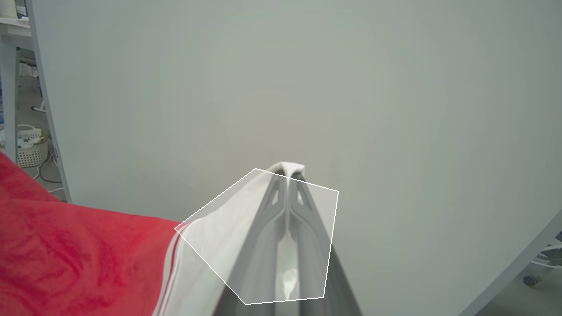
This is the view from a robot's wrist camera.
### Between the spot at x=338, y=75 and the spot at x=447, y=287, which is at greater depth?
The spot at x=447, y=287.

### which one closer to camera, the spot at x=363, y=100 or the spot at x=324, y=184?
The spot at x=363, y=100.

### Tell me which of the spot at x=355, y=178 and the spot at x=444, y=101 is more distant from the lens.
The spot at x=355, y=178.

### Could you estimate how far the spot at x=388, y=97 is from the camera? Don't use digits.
Fourteen inches.

